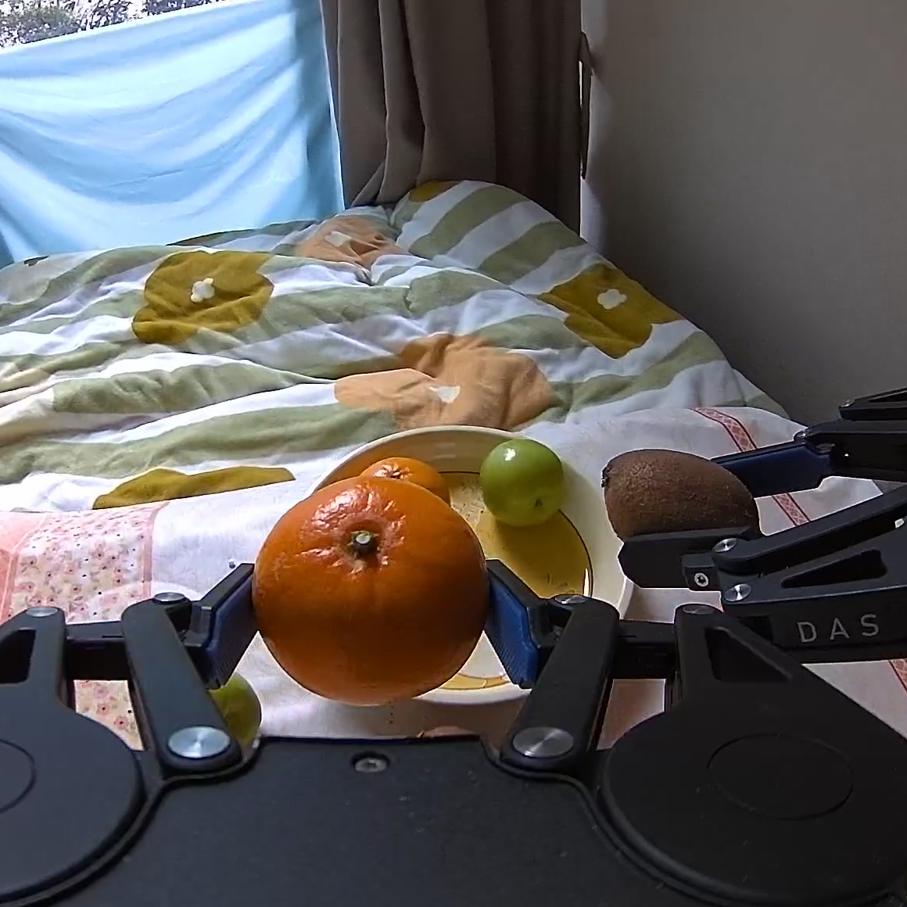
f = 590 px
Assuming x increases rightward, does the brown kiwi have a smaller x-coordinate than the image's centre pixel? no
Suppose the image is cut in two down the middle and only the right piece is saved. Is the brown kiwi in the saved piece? yes
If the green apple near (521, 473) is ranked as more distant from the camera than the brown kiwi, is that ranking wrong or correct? correct
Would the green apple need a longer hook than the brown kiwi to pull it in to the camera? yes
